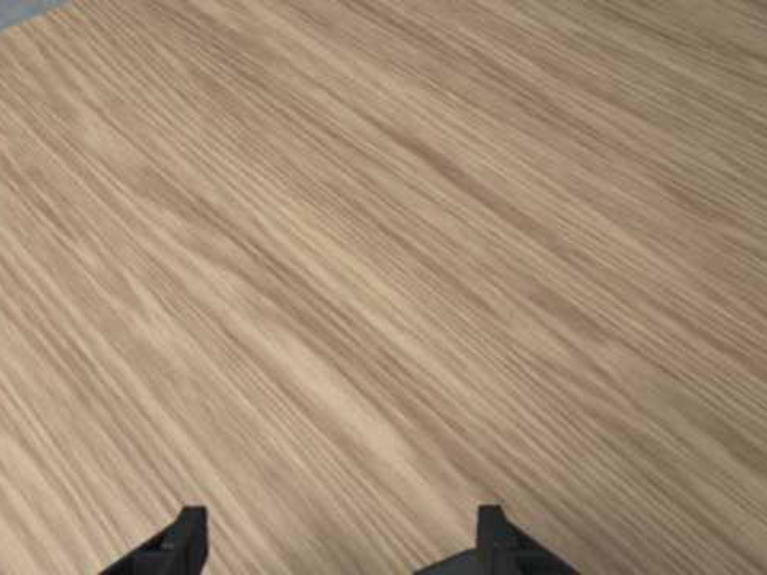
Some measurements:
<question>For alignment with the spot at (609, 499), would you move the gripper left or right?</question>
<answer>right</answer>
<question>camera to the spot at (609, 499) distance pls
Answer in meters. Number only.</question>
<answer>0.189</answer>
<question>Need to align with the spot at (731, 154): what's my horizontal and vertical correction in meters?</question>
<answer>0.209 to the right, 0.100 up</answer>
